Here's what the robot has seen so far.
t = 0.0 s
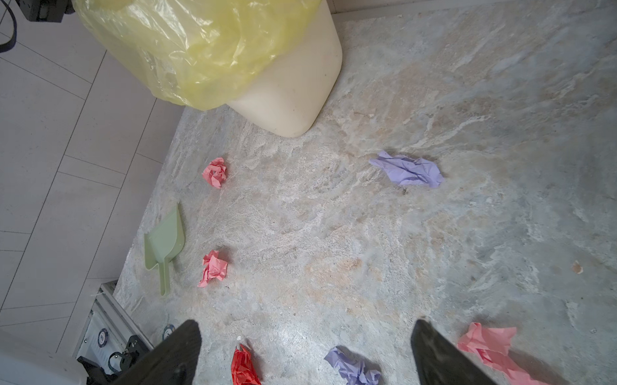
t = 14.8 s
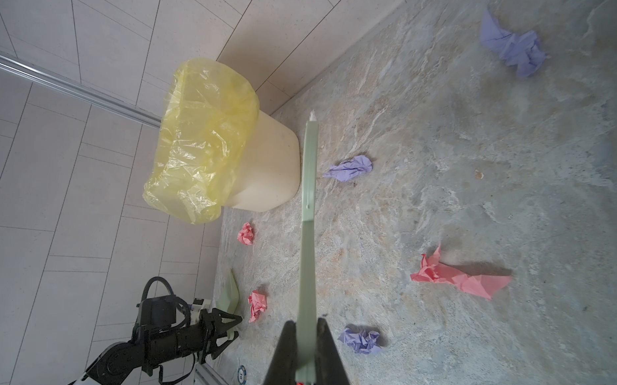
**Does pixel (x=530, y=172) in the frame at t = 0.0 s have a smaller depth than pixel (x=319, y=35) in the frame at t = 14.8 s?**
Yes

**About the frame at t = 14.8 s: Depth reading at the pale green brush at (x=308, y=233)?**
Approx. 10.7 centimetres

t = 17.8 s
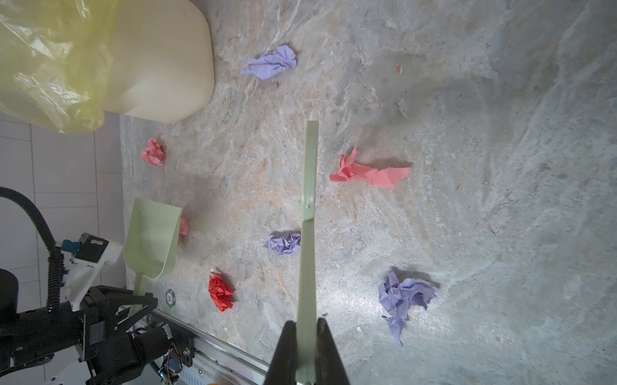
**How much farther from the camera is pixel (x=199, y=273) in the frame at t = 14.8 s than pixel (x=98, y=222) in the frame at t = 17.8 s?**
15.3 centimetres

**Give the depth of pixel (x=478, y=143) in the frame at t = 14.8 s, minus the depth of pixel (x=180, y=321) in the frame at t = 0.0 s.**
-15.0 centimetres

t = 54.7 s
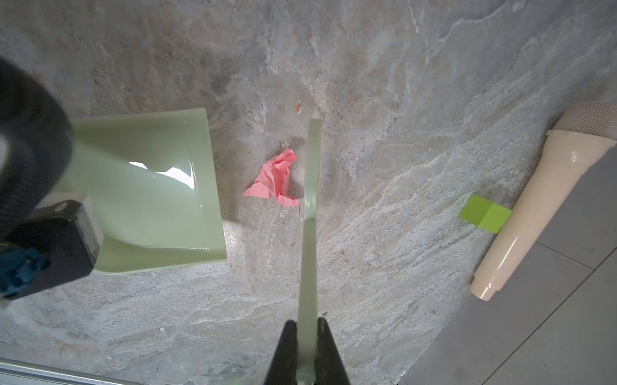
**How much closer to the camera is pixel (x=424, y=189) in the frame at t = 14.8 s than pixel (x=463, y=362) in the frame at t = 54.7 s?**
4.8 centimetres

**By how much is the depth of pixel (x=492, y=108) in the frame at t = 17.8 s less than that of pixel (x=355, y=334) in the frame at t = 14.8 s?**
8.9 centimetres

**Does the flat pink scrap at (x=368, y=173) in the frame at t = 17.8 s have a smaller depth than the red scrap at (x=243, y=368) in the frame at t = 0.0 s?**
Yes

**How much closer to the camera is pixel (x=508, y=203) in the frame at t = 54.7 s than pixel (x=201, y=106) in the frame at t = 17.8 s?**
15.2 centimetres

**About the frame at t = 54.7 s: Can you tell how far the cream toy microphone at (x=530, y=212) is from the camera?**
Approx. 26.7 centimetres

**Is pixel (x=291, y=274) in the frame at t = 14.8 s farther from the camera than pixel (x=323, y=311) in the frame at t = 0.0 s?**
Yes

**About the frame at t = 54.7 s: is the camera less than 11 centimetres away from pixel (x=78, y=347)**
No

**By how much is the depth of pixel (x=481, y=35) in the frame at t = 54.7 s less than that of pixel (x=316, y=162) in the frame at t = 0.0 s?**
16.2 centimetres

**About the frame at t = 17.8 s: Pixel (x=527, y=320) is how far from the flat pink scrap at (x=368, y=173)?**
Approx. 19.5 centimetres

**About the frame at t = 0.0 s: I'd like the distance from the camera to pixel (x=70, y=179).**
Approx. 50.8 centimetres

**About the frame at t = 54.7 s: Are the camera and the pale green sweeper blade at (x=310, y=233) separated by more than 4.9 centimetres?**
Yes

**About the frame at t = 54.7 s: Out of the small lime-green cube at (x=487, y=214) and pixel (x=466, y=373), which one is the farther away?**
Pixel (x=466, y=373)

